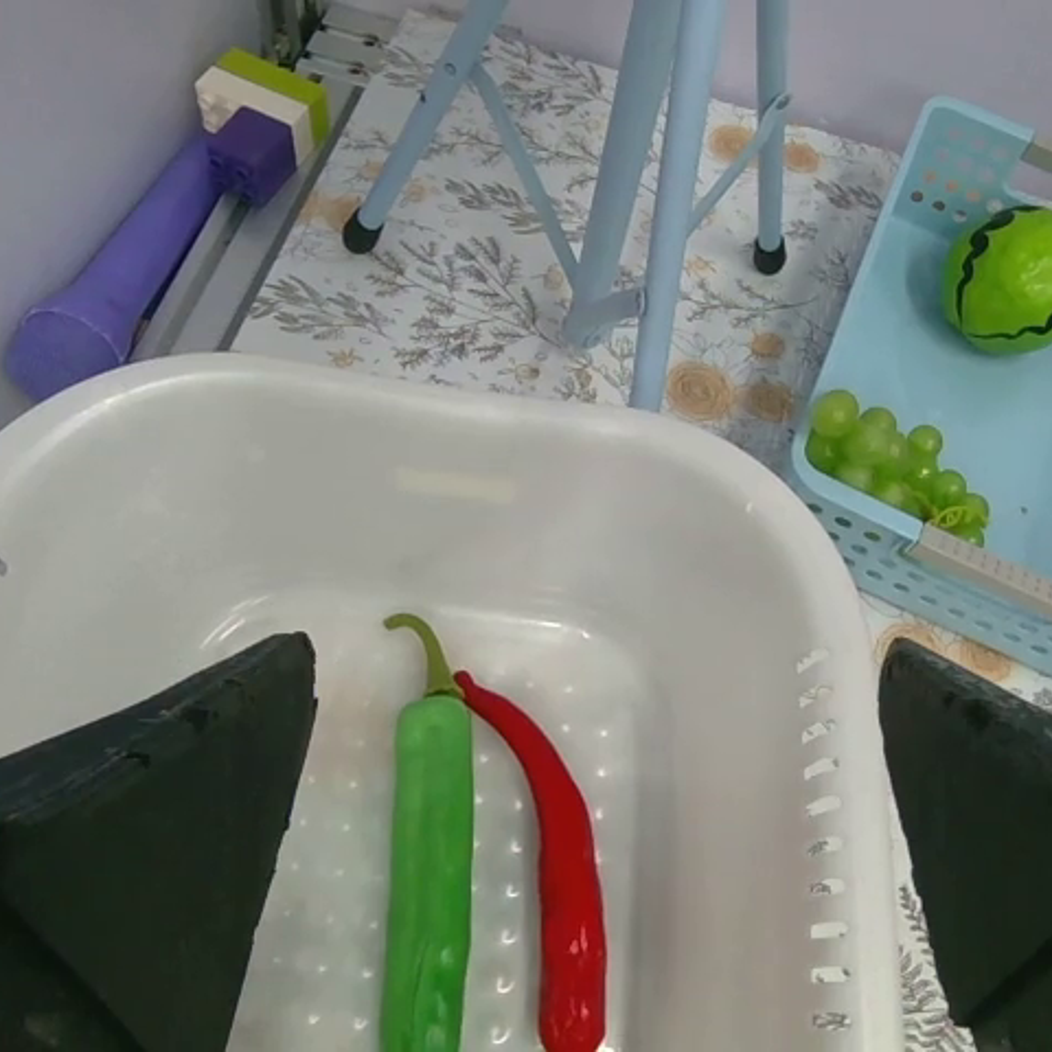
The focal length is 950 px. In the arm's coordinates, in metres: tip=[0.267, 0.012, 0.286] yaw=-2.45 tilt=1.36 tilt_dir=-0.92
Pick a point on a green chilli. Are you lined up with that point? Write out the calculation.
Green chilli: pixel (428, 879)
Spot straight below the gripper: (488, 884)
Gap right in the image ≈ -0.025 m
Gap up in the image ≈ -0.002 m
Image right, in the arm's axes = (cos(yaw), sin(yaw)) = (cos(-2.45), sin(-2.45)) = (-0.770, -0.638)
Image up, in the arm's axes = (-sin(yaw), cos(yaw)) = (0.638, -0.770)
Move = gap right · image right + gap up · image up = -0.025 · (-0.770, -0.638) + (-0.002) · (0.638, -0.770) = (0.018, 0.017) m
Goal = tip + move = (0.267, 0.012) + (0.018, 0.017) = (0.285, 0.029) m
Length of the move = √(0.018² + 0.017²) = 0.025 m
Lined up (within 0.02 m)? 0.025 ≥ 0.02, so no
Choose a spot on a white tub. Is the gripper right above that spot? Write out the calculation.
White tub: pixel (329, 419)
Spot straight below the gripper: (488, 884)
Gap right in the image ≈ -0.071 m
Gap up in the image ≈ 0.139 m
Image right, in the arm's axes = (cos(yaw), sin(yaw)) = (cos(-2.45), sin(-2.45)) = (-0.770, -0.638)
Image up, in the arm's axes = (-sin(yaw), cos(yaw)) = (0.638, -0.770)
Move = gap right · image right + gap up · image up = -0.071 · (-0.770, -0.638) + 0.139 · (0.638, -0.770) = (0.143, -0.062) m
Goal = tip + move = (0.267, 0.012) + (0.143, -0.062) = (0.410, -0.050) m
Length of the move = √(0.143² + (-0.062)²) = 0.156 m
Lined up (within 0.02 m)? 0.156 ≥ 0.02, so no
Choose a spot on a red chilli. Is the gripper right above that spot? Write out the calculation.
Red chilli: pixel (564, 879)
Spot straight below the gripper: (488, 884)
Gap right in the image ≈ 0.028 m
Gap up in the image ≈ 0.000 m
Image right, in the arm's axes = (cos(yaw), sin(yaw)) = (cos(-2.45), sin(-2.45)) = (-0.770, -0.638)
Image up, in the arm's axes = (-sin(yaw), cos(yaw)) = (0.638, -0.770)
Move = gap right · image right + gap up · image up = 0.028 · (-0.770, -0.638) + 0.000 · (0.638, -0.770) = (-0.022, -0.018) m
Goal = tip + move = (0.267, 0.012) + (-0.022, -0.018) = (0.245, -0.006) m
Length of the move = √((-0.022)² + (-0.018)²) = 0.028 m
Lined up (within 0.02 m)? 0.028 ≥ 0.02, so no
